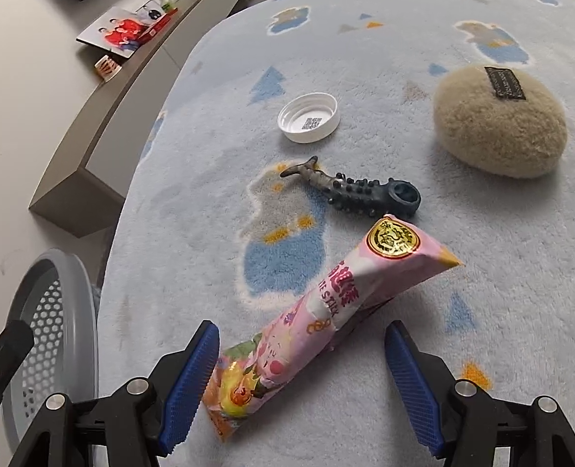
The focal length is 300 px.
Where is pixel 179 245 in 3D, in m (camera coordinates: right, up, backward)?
(-0.069, -0.007, -0.185)

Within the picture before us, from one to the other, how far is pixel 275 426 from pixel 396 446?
0.054m

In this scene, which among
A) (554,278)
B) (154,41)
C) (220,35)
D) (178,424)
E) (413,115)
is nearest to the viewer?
(178,424)

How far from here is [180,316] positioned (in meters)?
0.160

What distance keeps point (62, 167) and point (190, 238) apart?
652 mm

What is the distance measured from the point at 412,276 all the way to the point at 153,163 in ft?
0.775

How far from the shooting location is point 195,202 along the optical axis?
198 millimetres

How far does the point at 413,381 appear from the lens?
0.258 ft

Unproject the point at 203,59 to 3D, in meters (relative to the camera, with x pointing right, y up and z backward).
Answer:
(-0.110, 0.226, -0.332)

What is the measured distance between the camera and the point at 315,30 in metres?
0.262

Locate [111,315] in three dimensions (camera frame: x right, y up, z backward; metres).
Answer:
(-0.129, -0.056, -0.185)

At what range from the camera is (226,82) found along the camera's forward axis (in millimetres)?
267

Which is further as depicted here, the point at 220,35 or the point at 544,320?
the point at 220,35

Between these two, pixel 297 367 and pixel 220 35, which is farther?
pixel 220 35

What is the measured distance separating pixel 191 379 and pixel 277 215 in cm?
10.1

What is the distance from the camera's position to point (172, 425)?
2.53 inches

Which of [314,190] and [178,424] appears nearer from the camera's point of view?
[178,424]

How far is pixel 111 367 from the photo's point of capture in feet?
0.538

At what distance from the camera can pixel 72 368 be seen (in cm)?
15.3

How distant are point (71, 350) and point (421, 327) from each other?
0.217m

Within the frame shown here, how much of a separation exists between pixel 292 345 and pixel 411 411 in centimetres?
4.8

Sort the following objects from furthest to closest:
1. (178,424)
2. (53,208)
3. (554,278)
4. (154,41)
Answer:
1. (154,41)
2. (53,208)
3. (554,278)
4. (178,424)

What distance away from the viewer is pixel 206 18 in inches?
40.62
